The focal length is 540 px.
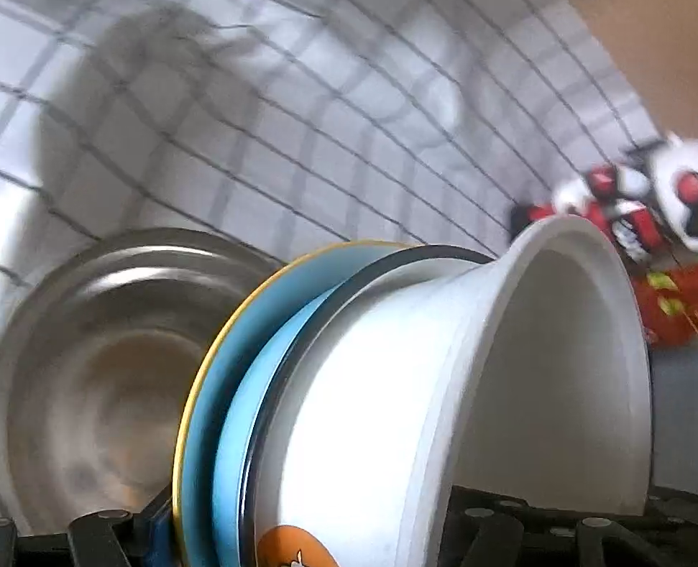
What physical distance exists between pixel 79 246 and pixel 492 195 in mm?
377

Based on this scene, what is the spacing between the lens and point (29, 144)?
207 millimetres

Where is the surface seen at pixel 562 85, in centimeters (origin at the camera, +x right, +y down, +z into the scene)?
(20.3, -19.1, 45.4)

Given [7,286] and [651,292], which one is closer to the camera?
[7,286]

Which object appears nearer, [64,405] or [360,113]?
[64,405]

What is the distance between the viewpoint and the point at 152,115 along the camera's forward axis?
0.279m

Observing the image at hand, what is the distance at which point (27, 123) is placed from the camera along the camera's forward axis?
0.207 meters

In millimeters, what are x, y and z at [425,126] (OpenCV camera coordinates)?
(63, -126, 414)

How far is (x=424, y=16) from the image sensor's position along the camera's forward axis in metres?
0.368

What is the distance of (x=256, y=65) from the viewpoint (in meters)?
0.343

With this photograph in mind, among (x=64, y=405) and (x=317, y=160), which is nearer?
(x=64, y=405)

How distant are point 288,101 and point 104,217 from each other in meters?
0.167

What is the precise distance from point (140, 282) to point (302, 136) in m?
0.180

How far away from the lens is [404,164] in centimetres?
42.2

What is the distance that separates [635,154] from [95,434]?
45.0 centimetres

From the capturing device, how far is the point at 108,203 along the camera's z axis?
0.255 metres

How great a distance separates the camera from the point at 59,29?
0.219 m

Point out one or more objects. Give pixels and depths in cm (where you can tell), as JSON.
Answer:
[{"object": "steel bowl", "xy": [91, 402], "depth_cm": 21.8}, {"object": "white bowl", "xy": [443, 402]}, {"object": "dark-rimmed blue plate", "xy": [246, 402]}]
